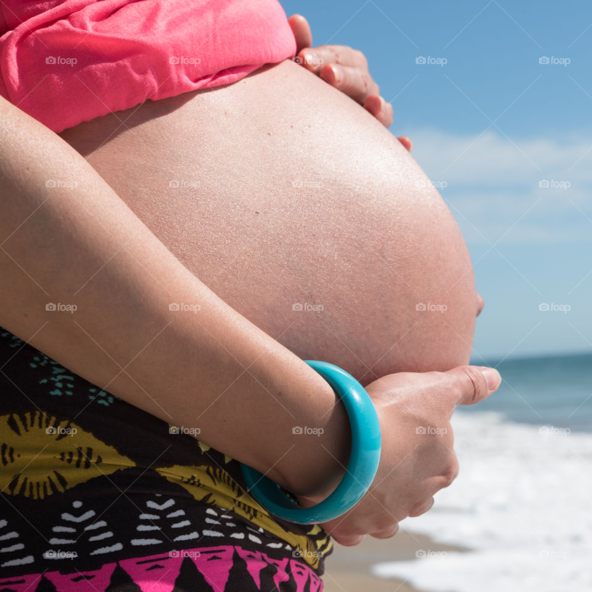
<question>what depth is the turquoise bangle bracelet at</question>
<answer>44.8 cm</answer>
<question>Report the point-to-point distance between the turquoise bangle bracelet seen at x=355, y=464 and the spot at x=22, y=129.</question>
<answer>22.6 cm</answer>
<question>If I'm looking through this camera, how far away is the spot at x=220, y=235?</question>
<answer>49.0 cm</answer>
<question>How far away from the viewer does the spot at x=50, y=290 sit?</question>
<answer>40.9 cm</answer>
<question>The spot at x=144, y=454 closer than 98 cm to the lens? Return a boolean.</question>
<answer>True</answer>
